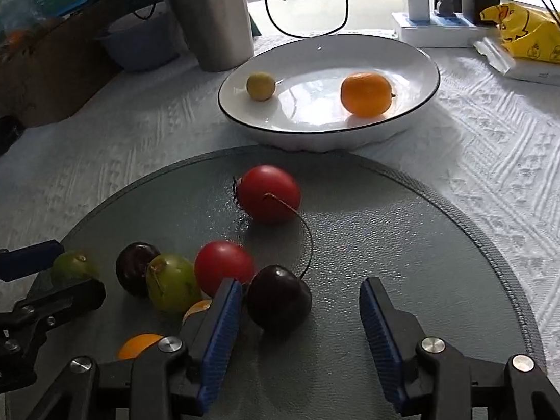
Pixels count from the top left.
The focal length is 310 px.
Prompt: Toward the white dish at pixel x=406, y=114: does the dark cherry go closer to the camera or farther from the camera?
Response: farther

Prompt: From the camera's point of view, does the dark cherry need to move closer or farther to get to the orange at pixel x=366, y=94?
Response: farther

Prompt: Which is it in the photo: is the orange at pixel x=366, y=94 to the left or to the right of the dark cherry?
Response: right

